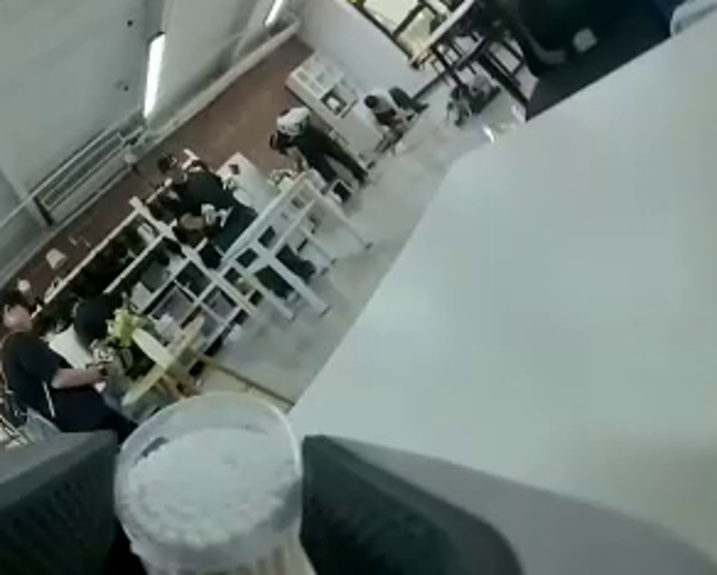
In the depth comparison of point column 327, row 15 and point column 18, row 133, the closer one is point column 18, row 133.
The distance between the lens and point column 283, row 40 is 4.40 m.
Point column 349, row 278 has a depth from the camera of 2.78 m.
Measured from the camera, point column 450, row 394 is 0.27 m away.
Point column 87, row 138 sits 3.15 m from the camera.
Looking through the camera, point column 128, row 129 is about 3.47 m away.
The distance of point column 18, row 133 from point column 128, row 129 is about 1.52 m.
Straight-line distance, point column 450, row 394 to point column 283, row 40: 5.41 m.
